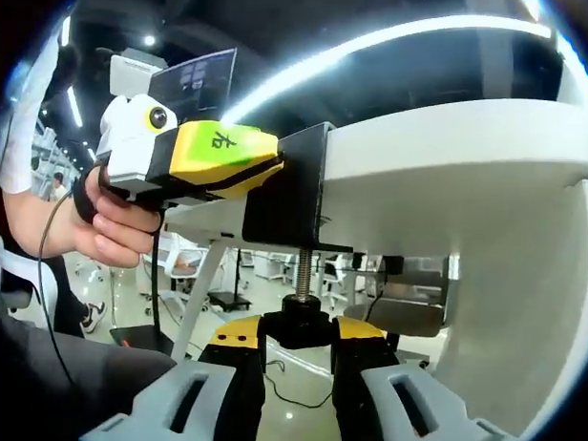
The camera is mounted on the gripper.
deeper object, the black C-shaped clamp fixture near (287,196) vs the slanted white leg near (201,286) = slanted white leg
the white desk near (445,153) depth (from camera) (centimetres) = 4.6
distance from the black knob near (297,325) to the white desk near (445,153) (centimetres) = 9.7
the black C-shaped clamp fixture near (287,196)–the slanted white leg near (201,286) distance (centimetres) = 75.1
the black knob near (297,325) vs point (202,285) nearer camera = black knob near (297,325)
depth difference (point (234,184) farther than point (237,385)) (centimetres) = 4.8
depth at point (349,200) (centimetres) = 9.2
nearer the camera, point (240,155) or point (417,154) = point (417,154)
